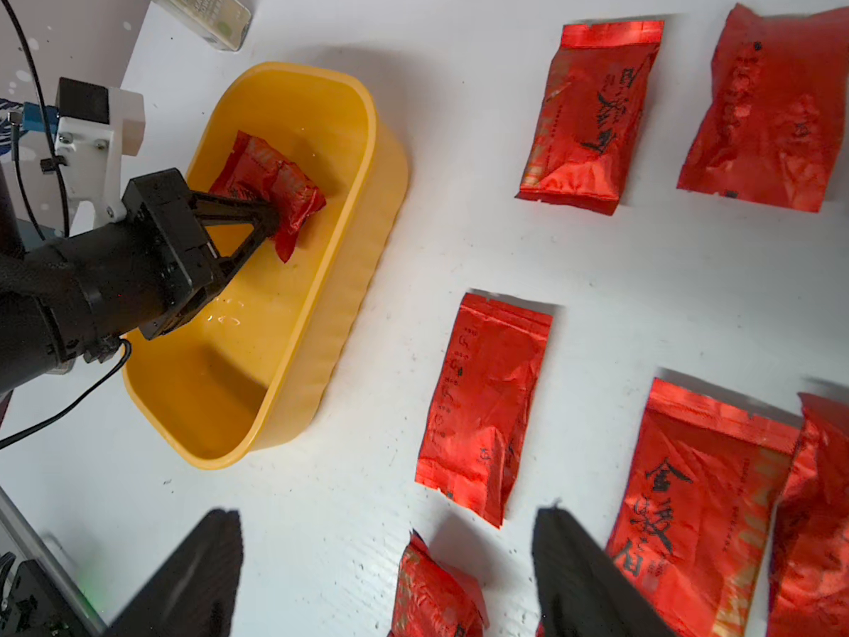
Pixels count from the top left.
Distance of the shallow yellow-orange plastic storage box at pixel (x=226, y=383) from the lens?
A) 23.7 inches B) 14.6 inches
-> B
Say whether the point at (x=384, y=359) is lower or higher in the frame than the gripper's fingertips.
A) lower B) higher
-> B
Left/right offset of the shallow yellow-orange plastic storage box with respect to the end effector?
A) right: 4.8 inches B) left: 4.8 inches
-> B
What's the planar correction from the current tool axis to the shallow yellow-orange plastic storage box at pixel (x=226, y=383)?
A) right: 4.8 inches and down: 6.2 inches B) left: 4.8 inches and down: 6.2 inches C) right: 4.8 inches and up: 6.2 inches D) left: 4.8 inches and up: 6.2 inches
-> B
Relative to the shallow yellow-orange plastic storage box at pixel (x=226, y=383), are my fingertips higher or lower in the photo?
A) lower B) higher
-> A
